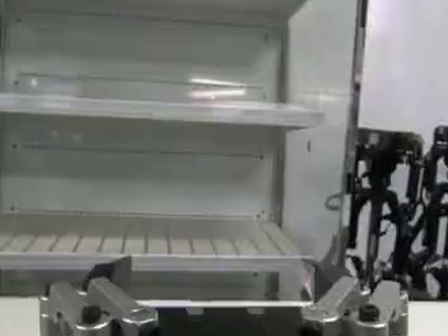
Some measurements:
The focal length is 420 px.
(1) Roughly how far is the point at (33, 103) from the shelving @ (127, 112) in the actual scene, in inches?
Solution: 8.4 in
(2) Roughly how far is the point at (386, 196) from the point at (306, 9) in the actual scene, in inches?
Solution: 22.6 in
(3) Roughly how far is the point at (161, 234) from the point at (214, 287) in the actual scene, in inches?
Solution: 12.6 in
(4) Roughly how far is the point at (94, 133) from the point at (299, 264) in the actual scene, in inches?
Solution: 28.7 in
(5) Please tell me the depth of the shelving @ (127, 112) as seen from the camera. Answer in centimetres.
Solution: 95.5 cm
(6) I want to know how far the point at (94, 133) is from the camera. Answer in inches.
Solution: 51.2 in
